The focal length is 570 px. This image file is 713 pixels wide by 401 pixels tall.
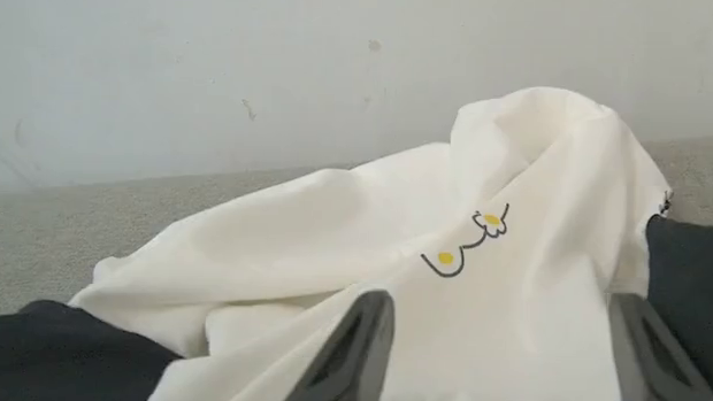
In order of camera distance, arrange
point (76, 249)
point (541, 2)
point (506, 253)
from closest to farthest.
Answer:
point (506, 253) → point (76, 249) → point (541, 2)

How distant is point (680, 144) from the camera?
1.114 feet

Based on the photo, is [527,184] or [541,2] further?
[541,2]

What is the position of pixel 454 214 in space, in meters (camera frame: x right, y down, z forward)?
(0.046, 0.007, 0.272)

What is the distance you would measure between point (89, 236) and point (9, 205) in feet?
0.354

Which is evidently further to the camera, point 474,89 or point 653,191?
point 474,89

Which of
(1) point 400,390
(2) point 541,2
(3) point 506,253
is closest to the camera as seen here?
(1) point 400,390

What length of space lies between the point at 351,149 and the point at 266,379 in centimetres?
37.4

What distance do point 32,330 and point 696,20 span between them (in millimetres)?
451

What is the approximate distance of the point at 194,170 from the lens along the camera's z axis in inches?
23.31

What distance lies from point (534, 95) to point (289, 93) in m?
0.262

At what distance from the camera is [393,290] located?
0.211m

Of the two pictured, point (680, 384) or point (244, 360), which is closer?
point (680, 384)

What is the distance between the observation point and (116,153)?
23.71 inches

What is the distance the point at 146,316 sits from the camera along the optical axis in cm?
24.1

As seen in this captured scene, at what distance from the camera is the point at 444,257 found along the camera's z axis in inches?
8.81

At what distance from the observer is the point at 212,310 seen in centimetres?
24.7

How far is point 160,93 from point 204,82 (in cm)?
4.4

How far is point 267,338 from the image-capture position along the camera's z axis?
0.638ft

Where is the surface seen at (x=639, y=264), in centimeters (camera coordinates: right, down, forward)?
(11.7, 2.7, 21.9)

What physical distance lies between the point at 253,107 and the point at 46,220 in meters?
0.188

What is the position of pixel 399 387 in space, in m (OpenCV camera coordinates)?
(0.013, 0.058, 0.175)

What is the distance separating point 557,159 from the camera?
269 millimetres
